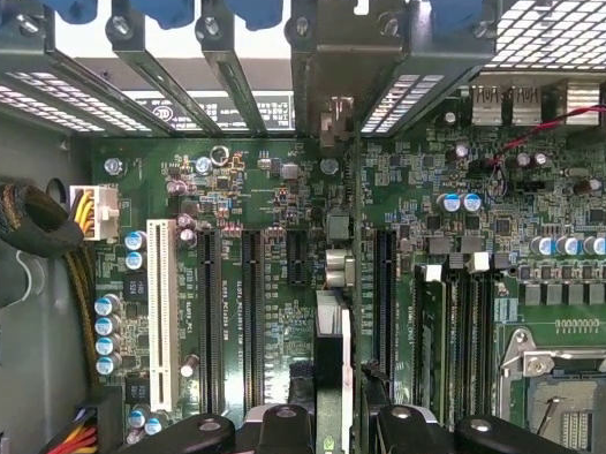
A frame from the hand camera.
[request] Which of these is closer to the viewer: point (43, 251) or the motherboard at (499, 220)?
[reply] Point (43, 251)
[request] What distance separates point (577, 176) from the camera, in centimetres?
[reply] 21.3 cm
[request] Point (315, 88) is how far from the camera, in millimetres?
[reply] 134 mm
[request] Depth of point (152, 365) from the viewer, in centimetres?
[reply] 20.4 cm
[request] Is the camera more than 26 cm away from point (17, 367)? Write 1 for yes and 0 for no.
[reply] 0
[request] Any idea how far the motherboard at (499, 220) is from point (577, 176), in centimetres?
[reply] 4.4 cm
